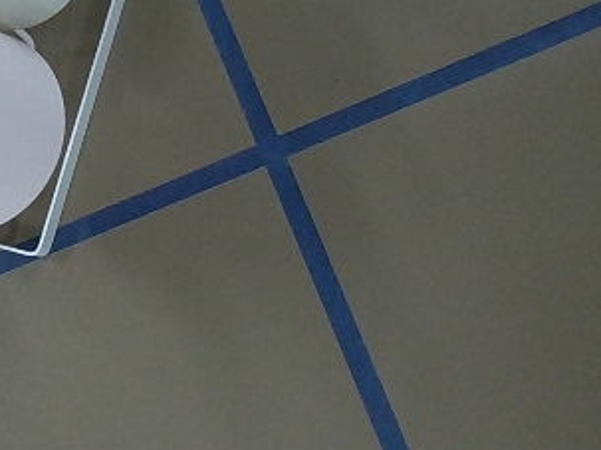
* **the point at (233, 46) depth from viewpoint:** 40.6 cm
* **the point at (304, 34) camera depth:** 40.6 cm
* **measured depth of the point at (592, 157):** 39.7 cm
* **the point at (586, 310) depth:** 39.3 cm
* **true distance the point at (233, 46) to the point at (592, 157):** 15.7 cm
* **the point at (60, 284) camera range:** 40.1 cm
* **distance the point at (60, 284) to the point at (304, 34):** 15.4 cm
